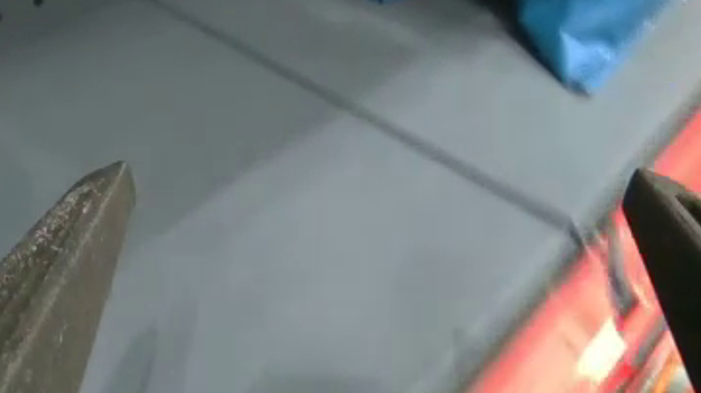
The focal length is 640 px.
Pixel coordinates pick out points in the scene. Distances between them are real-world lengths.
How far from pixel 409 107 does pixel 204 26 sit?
118 mm

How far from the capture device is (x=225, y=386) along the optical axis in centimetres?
18.7

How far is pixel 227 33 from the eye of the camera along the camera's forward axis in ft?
1.05

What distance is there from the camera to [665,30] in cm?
31.9

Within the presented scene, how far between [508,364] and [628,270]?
0.229 feet

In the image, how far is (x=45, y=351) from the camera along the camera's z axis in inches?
3.29

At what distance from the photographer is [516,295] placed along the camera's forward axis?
0.693 feet

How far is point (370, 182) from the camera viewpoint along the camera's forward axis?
0.25 m

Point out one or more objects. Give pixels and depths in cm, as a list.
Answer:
- shelf [291,233]: 22.7 cm

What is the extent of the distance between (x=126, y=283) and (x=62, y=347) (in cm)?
12.7

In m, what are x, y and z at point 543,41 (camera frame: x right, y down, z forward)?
(0.089, -0.071, 0.300)

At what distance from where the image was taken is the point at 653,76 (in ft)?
0.95

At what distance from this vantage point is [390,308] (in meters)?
0.21

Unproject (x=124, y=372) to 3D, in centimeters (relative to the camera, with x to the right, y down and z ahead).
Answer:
(-6.9, 5.4, 19.0)

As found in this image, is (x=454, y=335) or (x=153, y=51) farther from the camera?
(x=153, y=51)

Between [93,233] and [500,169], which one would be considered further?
[500,169]

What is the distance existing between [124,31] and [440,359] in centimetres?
23.2

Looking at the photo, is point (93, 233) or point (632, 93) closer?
point (93, 233)
